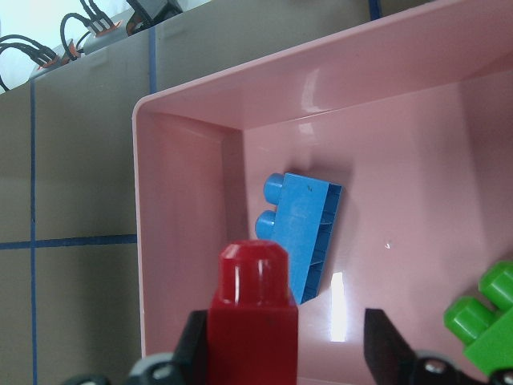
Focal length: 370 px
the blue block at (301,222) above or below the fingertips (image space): above
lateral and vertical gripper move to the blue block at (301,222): right by 2 centimetres, then up by 2 centimetres
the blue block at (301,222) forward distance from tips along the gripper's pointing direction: 13 centimetres
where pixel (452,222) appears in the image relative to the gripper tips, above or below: above
